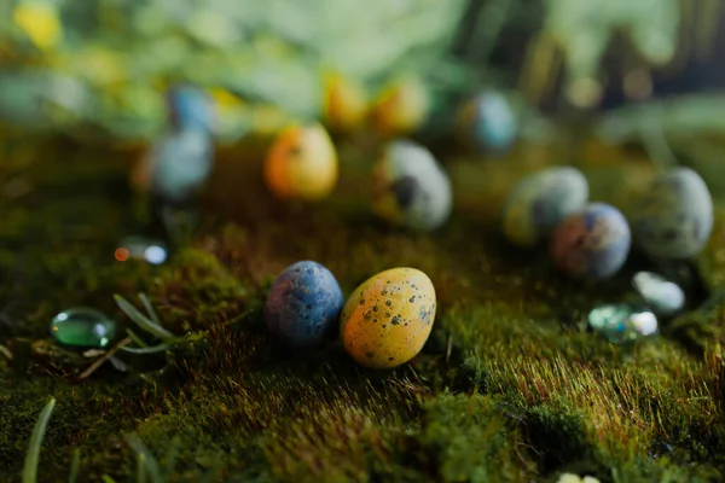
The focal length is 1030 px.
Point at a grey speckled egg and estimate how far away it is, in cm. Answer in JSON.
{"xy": [411, 187], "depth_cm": 35.2}
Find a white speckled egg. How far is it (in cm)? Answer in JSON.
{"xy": [673, 215], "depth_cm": 32.9}
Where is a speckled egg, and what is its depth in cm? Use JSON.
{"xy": [388, 318], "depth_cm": 28.6}
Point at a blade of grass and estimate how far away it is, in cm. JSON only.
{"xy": [141, 319], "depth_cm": 30.2}
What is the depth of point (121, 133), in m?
0.451
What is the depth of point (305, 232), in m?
0.366
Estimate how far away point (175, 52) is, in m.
0.444
